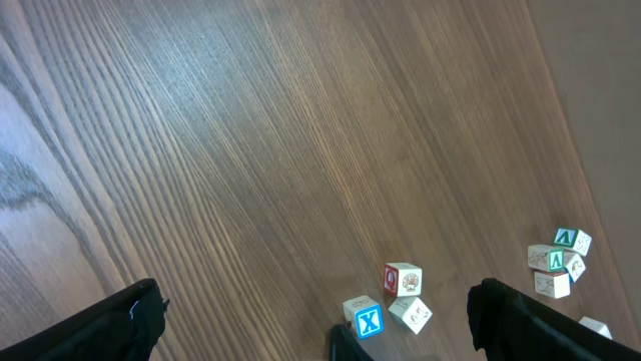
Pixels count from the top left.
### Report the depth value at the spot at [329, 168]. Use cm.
35 cm

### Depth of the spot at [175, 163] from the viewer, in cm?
30 cm

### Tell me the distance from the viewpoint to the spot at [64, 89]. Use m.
0.27 m

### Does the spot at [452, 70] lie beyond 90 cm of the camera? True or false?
false

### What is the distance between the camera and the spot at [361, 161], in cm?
37 cm

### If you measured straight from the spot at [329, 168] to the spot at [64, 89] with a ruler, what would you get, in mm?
248 mm

